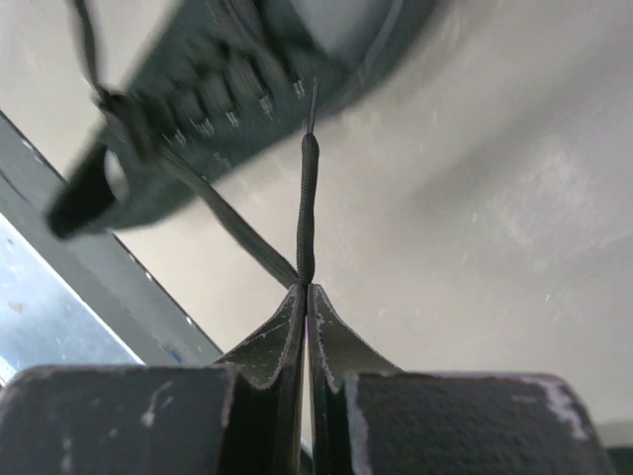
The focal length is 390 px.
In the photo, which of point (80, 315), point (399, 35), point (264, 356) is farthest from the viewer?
point (80, 315)

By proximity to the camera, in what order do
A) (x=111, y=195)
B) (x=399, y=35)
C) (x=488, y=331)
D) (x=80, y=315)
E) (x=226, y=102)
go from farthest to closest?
(x=80, y=315), (x=111, y=195), (x=488, y=331), (x=226, y=102), (x=399, y=35)

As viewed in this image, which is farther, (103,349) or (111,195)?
(103,349)

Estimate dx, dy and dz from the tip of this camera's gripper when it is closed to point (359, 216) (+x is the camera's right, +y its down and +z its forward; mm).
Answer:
(29, -34, 78)

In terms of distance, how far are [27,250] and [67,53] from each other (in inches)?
9.57

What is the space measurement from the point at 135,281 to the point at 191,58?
0.248m

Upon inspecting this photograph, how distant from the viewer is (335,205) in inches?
9.06

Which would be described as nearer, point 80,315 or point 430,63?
point 430,63

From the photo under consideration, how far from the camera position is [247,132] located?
17.9 cm

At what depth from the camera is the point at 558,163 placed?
171 millimetres

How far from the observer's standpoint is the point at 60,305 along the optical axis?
0.434 metres

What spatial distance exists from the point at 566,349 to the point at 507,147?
119 mm

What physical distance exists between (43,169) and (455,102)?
0.340 metres

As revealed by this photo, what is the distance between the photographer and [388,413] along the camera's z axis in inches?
1.28

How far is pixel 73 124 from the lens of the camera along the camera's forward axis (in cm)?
29.1

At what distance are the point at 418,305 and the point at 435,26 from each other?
5.97 inches

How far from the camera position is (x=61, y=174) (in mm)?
328

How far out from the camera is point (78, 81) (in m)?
0.269

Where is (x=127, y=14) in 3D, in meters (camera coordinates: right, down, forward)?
(-0.112, -0.134, 0.226)

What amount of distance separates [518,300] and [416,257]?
0.192ft

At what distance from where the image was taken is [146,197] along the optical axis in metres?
0.212

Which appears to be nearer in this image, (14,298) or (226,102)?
(226,102)

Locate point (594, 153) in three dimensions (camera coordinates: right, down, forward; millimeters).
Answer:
(119, -37, 163)

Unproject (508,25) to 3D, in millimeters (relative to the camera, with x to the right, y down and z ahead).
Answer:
(78, -87, 155)

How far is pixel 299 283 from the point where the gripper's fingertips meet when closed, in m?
0.008

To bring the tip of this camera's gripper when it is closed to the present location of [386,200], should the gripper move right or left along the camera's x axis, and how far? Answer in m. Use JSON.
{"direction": "right", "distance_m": 0.042}

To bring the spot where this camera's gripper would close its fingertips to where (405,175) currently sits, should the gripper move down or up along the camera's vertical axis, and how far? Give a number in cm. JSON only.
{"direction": "up", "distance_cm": 5.4}
